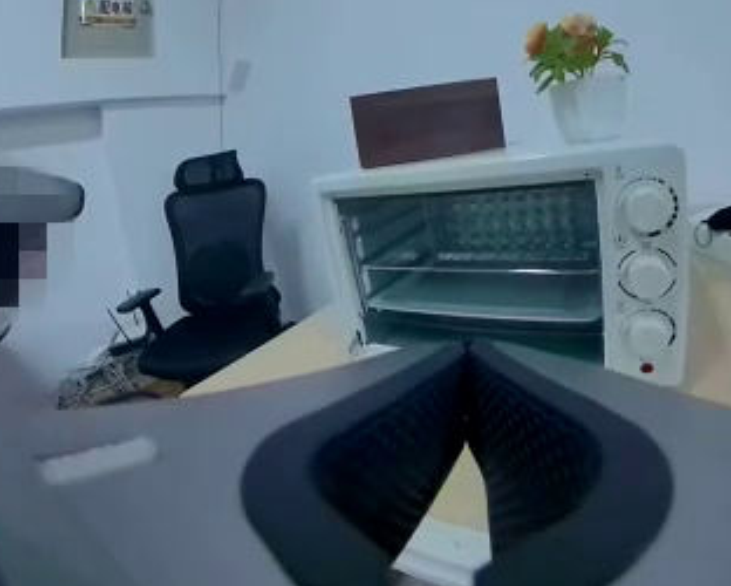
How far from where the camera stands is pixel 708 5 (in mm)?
437

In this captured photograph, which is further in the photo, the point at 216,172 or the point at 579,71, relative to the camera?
the point at 216,172

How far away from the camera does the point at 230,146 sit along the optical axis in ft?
6.386

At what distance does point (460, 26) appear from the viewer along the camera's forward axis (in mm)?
947

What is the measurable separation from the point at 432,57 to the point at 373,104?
0.901 m

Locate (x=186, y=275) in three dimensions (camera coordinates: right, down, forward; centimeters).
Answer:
(-86.1, -4.9, 174.9)

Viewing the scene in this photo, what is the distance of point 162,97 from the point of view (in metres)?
1.641

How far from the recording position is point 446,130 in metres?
0.417

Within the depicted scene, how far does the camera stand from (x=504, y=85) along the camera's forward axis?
3.099 feet

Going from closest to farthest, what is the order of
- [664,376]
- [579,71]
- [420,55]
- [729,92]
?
[579,71] < [664,376] < [729,92] < [420,55]

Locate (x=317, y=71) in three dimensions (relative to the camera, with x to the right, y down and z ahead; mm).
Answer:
(-273, -985, 1453)

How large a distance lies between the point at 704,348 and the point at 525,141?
0.879m

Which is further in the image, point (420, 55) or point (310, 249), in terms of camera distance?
point (310, 249)

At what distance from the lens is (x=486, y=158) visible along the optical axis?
1.060ft

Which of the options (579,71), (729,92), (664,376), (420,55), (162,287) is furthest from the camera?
(162,287)

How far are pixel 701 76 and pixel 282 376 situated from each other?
1.226 metres

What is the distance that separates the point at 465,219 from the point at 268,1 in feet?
5.898

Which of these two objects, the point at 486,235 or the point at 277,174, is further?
the point at 277,174

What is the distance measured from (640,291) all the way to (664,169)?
0.363ft

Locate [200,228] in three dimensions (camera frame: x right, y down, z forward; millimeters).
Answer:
(-801, -270, 1719)

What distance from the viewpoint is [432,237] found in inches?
25.02

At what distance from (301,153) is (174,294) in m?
1.000

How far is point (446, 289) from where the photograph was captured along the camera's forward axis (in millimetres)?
505
